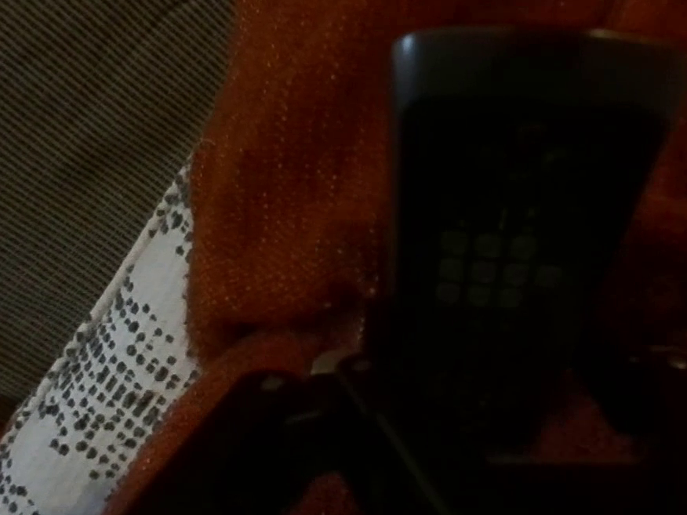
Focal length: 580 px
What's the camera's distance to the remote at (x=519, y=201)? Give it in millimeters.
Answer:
113 mm
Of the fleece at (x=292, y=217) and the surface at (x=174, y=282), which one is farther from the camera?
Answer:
The surface at (x=174, y=282)
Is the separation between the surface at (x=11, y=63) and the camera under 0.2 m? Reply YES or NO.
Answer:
NO
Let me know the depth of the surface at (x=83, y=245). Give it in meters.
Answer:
0.434 m
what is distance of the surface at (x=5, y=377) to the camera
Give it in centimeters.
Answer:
45.2 cm
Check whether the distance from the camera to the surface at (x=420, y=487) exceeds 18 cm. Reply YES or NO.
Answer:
NO
